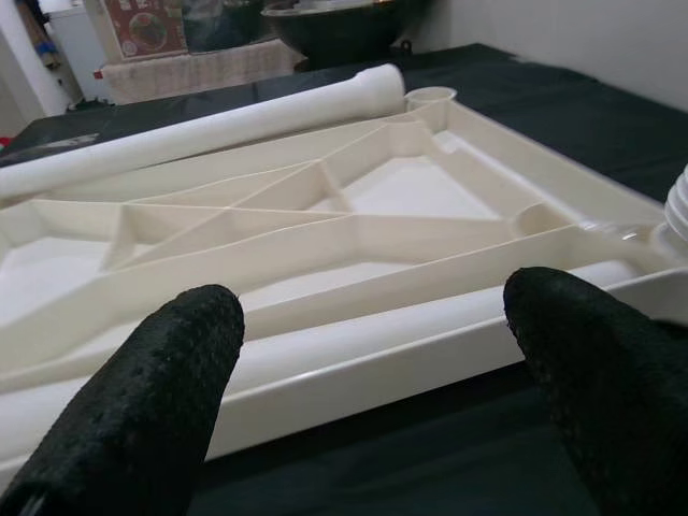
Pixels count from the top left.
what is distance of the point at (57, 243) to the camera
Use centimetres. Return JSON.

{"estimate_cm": 34.4}

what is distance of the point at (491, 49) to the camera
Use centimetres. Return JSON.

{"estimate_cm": 79.1}

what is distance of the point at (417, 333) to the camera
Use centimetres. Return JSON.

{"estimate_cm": 17.8}

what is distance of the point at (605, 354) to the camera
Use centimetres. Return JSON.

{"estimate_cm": 6.9}

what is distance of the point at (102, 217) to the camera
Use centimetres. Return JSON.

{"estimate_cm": 35.3}

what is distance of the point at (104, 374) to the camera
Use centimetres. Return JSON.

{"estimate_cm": 6.4}

